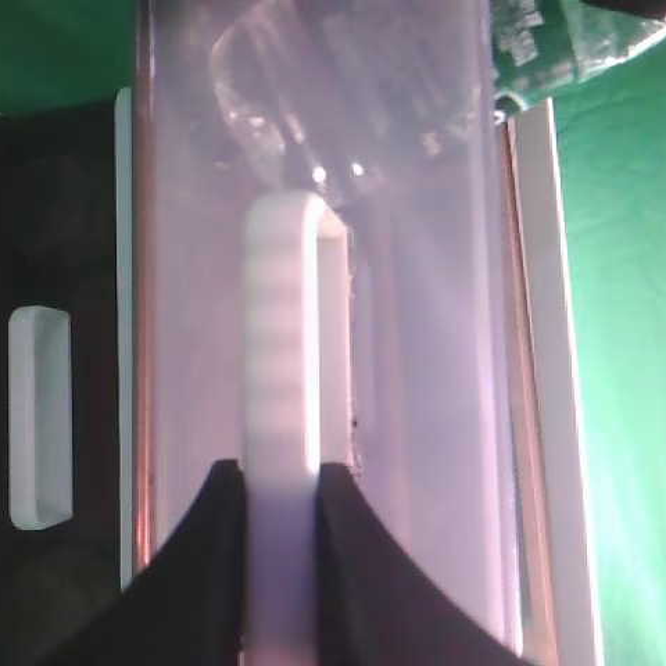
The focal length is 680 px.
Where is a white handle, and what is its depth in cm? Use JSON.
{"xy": [39, 389], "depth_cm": 30.6}
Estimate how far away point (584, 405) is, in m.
0.465
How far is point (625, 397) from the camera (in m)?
0.460
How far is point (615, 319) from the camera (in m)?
0.465
